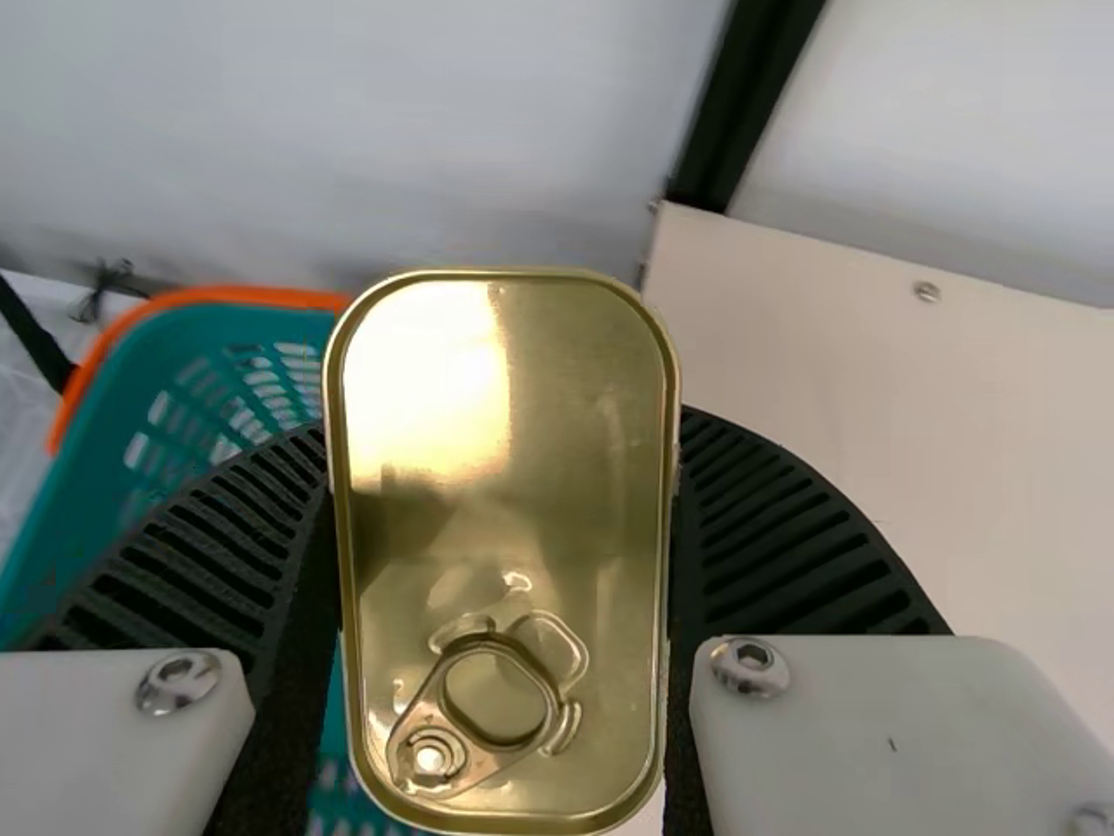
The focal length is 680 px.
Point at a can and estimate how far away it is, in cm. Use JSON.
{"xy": [505, 401], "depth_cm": 10.4}
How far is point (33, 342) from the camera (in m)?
0.566
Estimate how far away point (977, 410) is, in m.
0.383
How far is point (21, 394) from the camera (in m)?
0.633
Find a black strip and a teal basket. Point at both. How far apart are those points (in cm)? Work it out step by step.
Black strip: at (768, 33), depth ≈ 31.9 cm
Teal basket: at (202, 382), depth ≈ 45.2 cm
Difference across the image ≈ 37.3 cm
Depth difference = 45.2 - 31.9 = 13.3 cm
Distance = sqrt(difference across the image^2 + depth difference^2) = sqrt(37.3^2 + 13.3^2) = 39.6 cm
